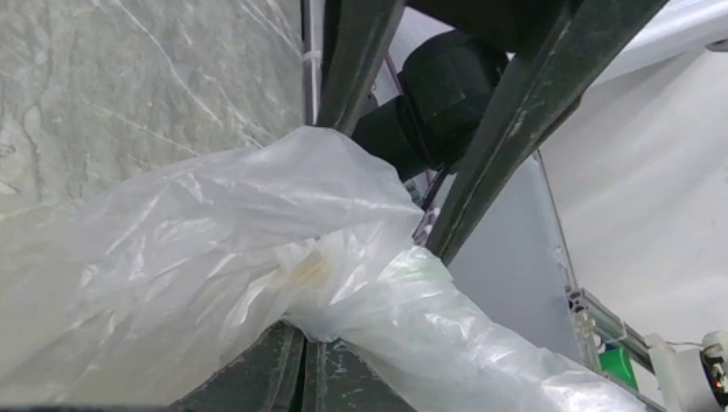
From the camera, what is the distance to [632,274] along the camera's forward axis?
186.7 cm

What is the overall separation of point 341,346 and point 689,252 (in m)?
1.925

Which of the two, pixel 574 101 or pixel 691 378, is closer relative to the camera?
pixel 574 101

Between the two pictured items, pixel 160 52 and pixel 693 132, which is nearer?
pixel 160 52

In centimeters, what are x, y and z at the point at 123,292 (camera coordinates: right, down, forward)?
(-4.6, 1.7, 11.1)

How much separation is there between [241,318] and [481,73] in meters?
0.328

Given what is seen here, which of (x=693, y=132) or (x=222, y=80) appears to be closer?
(x=222, y=80)

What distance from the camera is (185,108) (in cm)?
37.0

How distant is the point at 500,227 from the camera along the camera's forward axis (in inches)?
28.78

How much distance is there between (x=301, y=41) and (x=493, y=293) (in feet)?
1.048

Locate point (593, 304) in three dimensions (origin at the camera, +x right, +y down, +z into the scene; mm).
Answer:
(320, 139, 833)

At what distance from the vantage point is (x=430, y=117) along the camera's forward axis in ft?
1.342

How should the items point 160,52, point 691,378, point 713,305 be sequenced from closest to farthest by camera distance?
1. point 160,52
2. point 691,378
3. point 713,305

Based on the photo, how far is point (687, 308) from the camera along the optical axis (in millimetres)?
2183

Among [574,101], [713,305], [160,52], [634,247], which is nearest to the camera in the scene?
[574,101]

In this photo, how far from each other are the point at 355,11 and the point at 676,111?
1205 millimetres

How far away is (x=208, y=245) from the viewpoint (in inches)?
4.30

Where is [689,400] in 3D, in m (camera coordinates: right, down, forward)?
(0.505, 0.303, 0.919)

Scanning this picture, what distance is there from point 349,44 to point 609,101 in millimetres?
1094

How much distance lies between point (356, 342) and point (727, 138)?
138.4 cm

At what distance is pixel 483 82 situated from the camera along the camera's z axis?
0.400 m

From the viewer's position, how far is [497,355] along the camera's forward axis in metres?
0.109

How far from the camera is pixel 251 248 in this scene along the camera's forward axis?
10.9 cm
